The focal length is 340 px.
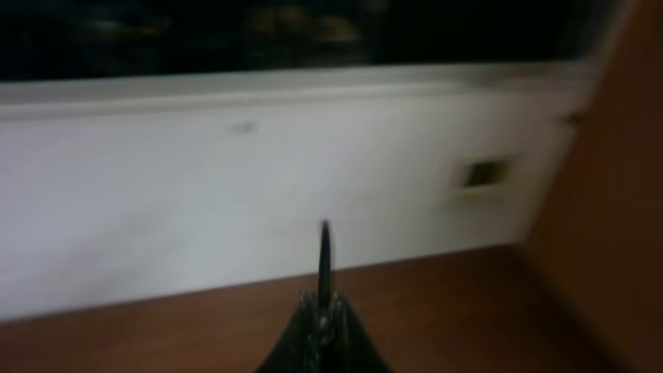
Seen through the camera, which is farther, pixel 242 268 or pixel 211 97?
pixel 242 268

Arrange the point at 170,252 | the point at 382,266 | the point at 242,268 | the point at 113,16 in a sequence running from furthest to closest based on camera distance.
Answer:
the point at 382,266 → the point at 242,268 → the point at 170,252 → the point at 113,16

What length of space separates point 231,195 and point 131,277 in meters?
0.25

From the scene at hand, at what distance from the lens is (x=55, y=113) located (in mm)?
424

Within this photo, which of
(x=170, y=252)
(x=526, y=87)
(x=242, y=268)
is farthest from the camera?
(x=242, y=268)

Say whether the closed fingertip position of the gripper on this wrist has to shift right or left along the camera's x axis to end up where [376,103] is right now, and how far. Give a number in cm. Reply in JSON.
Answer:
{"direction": "right", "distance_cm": 7.1}

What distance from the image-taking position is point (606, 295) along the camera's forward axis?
598 mm

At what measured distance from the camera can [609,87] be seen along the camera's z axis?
547mm

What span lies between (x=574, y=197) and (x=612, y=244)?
0.10 m

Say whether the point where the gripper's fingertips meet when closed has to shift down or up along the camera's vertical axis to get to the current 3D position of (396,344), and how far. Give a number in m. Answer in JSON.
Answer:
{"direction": "down", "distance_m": 0.235}

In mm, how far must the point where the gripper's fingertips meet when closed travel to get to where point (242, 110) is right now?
409

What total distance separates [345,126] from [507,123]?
280mm

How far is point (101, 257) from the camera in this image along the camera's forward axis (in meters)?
0.55

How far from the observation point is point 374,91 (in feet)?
1.60

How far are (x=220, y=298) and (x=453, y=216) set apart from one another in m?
0.48

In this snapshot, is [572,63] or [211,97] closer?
[211,97]

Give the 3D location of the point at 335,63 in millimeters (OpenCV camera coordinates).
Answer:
(10, -184, 507)

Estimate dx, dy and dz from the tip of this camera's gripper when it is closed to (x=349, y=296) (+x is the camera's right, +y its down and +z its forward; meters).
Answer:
(0.041, 0.179, 0.550)

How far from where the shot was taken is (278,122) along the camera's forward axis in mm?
481

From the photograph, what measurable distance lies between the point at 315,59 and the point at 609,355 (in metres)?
0.68

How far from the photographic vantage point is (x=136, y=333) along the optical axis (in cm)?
57.8

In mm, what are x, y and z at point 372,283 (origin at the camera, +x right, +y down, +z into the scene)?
(88, 195, 671)

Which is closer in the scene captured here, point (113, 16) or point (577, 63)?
point (113, 16)

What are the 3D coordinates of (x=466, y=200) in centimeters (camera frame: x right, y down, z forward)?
(26.6, 2.9, 64.7)

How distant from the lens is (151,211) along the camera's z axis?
1.719ft

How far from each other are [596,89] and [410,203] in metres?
0.36

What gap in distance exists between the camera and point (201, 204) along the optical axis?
533 mm
